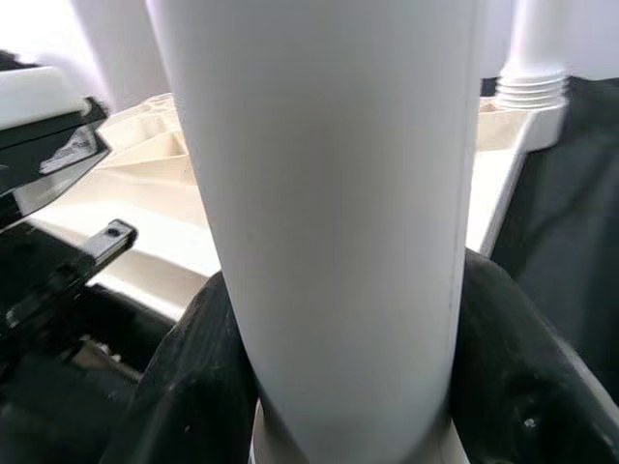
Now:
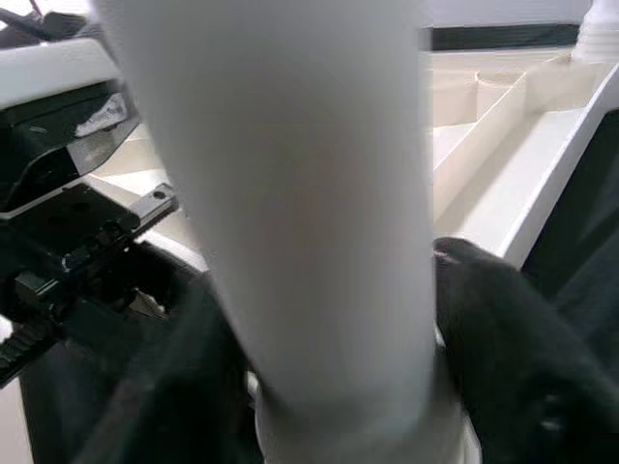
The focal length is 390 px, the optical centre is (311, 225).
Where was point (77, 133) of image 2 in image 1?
[42, 170]
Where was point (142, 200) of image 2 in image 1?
[93, 240]
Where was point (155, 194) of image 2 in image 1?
[108, 232]
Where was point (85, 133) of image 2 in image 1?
[50, 170]
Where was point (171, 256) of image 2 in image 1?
[128, 299]
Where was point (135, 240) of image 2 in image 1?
[86, 284]
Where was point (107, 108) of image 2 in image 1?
[73, 143]
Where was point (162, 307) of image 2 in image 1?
[116, 357]
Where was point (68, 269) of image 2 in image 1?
[14, 323]
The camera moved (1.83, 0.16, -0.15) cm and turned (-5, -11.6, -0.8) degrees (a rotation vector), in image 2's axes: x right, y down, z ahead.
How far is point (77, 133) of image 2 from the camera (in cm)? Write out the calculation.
Match in image 1: (42, 170)
Lens distortion: small
Corrected for the turn = (42, 170) rotated by (5, 11.6, 0.8) degrees = (143, 140)
Parallax in x = 143 - 77 = 66 px
Pixels from centre = 143 - 311 = -168 px
Depth = (focal length · move right - pixels from centre · move ahead) / parallax = (390 · 1.83 - (-168) · (-0.15)) / 66 = (713.7 - 25.2) / 66 = 688.5 / 66 = 10.4 cm
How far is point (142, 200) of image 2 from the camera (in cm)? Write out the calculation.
Match in image 1: (93, 240)
Lens distortion: small
Corrected for the turn = (93, 240) rotated by (5, 11.6, 0.8) degrees = (187, 204)
Parallax in x = 187 - 142 = 45 px
Pixels from centre = 187 - 311 = -124 px
Depth = (focal length · move right - pixels from centre · move ahead) / parallax = (390 · 1.83 - (-124) · (-0.15)) / 45 = (713.7 - 18.6) / 45 = 695.1 / 45 = 15.4 cm
